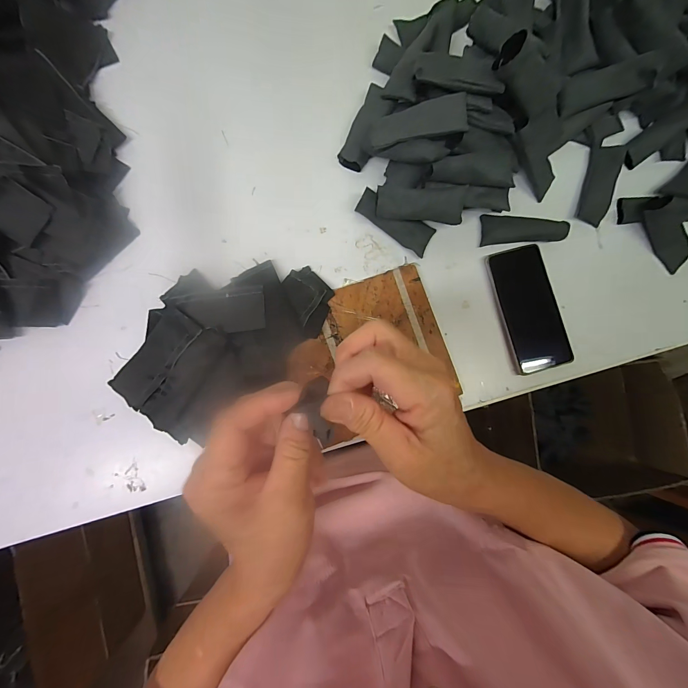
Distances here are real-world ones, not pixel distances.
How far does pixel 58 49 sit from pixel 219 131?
0.665ft

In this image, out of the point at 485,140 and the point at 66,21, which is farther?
the point at 66,21

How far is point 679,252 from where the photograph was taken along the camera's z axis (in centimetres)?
43.7

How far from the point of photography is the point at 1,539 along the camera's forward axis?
370 mm

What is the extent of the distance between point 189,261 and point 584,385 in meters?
1.046

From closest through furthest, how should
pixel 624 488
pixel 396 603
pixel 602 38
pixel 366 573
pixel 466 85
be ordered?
pixel 396 603, pixel 366 573, pixel 466 85, pixel 602 38, pixel 624 488

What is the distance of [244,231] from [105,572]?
88.6cm

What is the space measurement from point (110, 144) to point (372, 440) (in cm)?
47.9

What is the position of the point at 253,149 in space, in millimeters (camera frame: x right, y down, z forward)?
(-119, -254, 425)

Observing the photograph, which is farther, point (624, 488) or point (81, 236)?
point (624, 488)

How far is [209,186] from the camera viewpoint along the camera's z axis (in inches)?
16.37

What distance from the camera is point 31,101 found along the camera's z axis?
0.356 metres

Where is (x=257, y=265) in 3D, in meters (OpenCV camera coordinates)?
(-0.108, -0.098, 0.408)

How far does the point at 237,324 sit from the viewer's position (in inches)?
14.74

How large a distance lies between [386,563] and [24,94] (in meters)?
0.591

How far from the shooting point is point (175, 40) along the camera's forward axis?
43.7 centimetres

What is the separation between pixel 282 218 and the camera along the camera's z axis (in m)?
0.417

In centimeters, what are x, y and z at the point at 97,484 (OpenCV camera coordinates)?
(-28.6, 16.3, 37.6)

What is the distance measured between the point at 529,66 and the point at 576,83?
0.437 feet

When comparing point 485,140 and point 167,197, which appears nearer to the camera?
point 485,140

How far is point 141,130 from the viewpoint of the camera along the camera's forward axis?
1.358ft

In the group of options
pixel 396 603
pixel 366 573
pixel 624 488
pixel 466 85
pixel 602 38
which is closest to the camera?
pixel 396 603

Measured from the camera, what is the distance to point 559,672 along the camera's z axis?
0.540 feet
